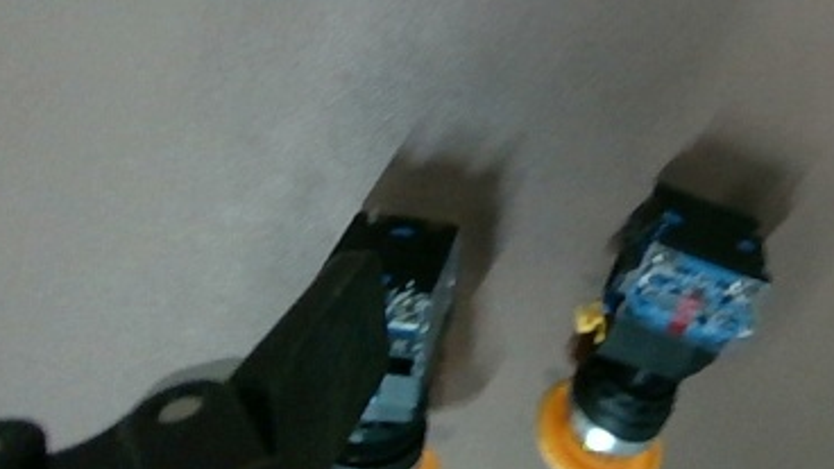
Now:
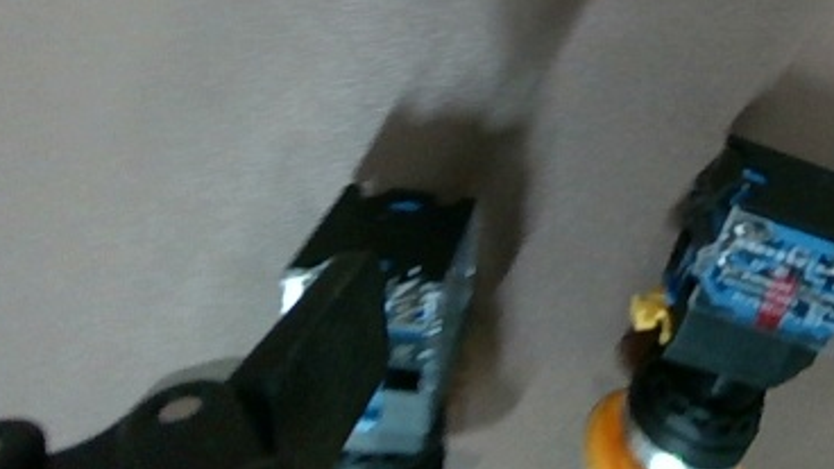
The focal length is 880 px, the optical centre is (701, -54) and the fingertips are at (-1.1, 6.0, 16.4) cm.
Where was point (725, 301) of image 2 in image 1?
[645, 312]
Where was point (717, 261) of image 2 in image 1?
[639, 282]
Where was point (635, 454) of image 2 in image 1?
[575, 428]
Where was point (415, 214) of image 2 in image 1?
[410, 237]
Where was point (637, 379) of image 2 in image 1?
[579, 370]
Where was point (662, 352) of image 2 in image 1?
[597, 349]
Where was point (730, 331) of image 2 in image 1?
[648, 336]
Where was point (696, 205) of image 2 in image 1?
[628, 236]
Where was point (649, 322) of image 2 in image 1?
[588, 326]
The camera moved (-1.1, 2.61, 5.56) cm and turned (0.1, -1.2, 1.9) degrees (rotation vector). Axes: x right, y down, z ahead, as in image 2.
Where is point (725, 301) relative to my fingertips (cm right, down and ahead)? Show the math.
Same point in image 1: (645, 312)
Lens distortion: small
With the camera's turn undone = (645, 312) rotated by (-0.1, 1.2, -1.9) degrees = (676, 315)
Shift in x = 676 - 725 = -49 px
Pixels from centre = 676 - 701 = -25 px
Depth = (focal length × move right - pixels from centre × move ahead) / shift = (880 × (-1.1) - (-25) × 5.56) / (-49) = (-968 - (-139)) / (-49) = -829 / (-49) = 16.9 cm
Right of the camera = (x - centre x) × depth / focal length = (725 - 701) × 16.9 / 880 = 0.5 cm
Down from the camera = (y - centre y) × depth / focal length = (301 - (-54)) × 16.9 / 880 = 6.8 cm
Offset = (right, down, depth) - fingertips = (0.5, 6.8, 16.9) - (-1.1, 6.0, 16.4) = (1.6, 0.8, 0.5) cm
Between the fingers? yes
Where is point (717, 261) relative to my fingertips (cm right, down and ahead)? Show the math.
Same point in image 1: (639, 282)
Lens distortion: small
With the camera's turn undone = (639, 282) rotated by (-0.1, 1.2, -1.9) degrees = (669, 285)
Shift in x = 669 - 717 = -48 px
Pixels from centre = 669 - 701 = -32 px
Depth = (focal length × move right - pixels from centre × move ahead) / shift = (880 × (-1.1) - (-32) × 5.56) / (-48) = (-968 - (-177.92)) / (-48) = -790.08 / (-48) = 16.5 cm
Right of the camera = (x - centre x) × depth / focal length = (717 - 701) × 16.5 / 880 = 0.3 cm
Down from the camera = (y - centre y) × depth / focal length = (261 - (-54)) × 16.5 / 880 = 5.9 cm
Offset = (right, down, depth) - fingertips = (0.3, 5.9, 16.5) - (-1.1, 6.0, 16.4) = (1.4, -0.1, 0.1) cm
Between the fingers? yes
